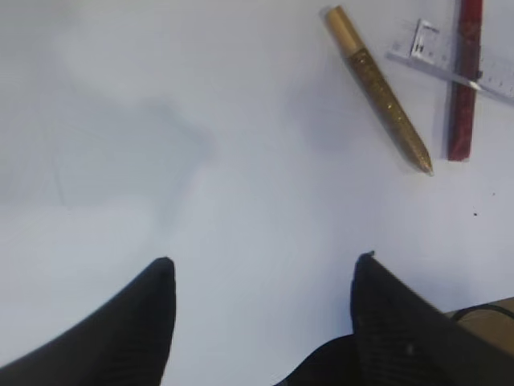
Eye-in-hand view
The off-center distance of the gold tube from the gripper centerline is 6.9 centimetres right.
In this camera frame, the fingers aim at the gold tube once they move up.
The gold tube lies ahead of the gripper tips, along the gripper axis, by 17.0 centimetres.
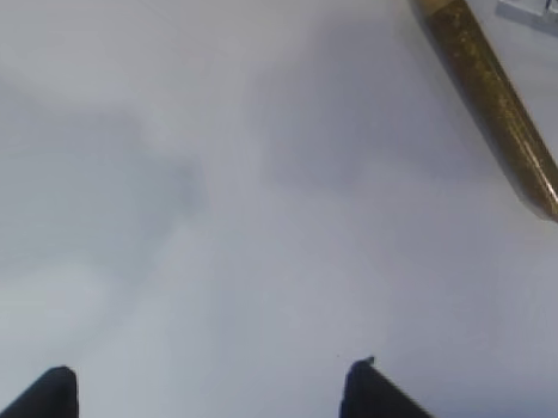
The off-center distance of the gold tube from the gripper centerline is 9.8 centimetres right.
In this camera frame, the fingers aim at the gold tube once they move up.
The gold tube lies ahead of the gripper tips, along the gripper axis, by 12.8 centimetres.
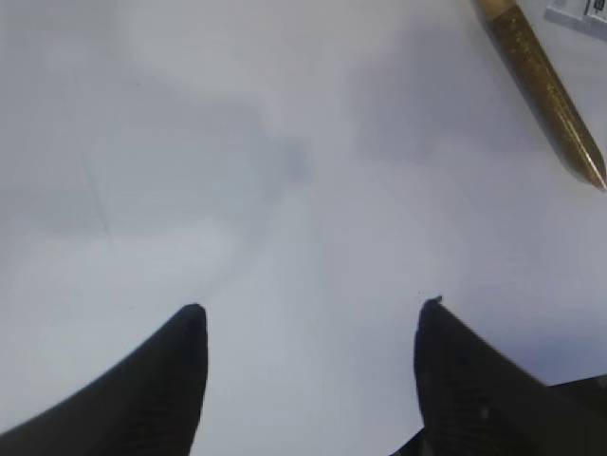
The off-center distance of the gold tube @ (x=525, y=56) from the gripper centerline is 9.9 centimetres right.
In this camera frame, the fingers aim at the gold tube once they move up.
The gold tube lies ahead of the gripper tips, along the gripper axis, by 12.7 centimetres.
